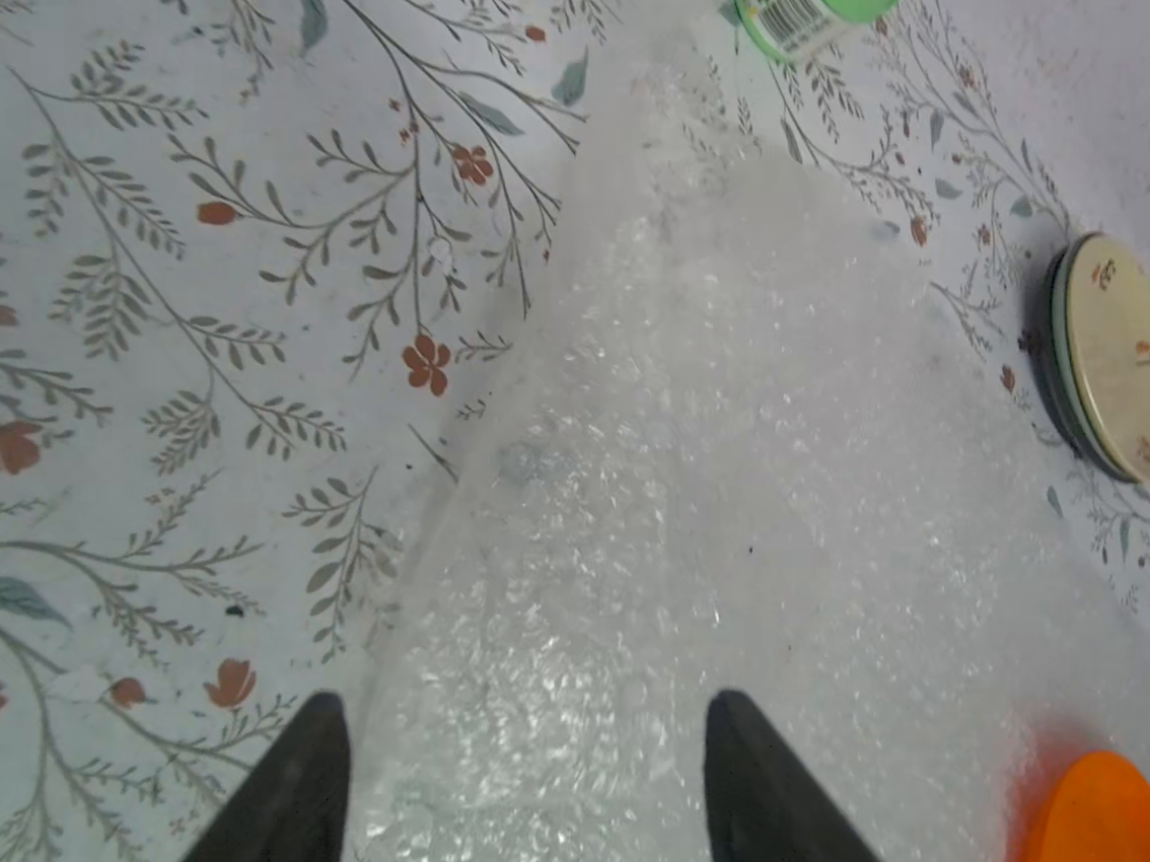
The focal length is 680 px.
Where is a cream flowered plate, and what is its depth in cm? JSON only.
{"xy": [1127, 361], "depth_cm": 44.2}
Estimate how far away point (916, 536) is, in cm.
32.9
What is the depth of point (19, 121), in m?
0.187
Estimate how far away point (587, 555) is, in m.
0.242
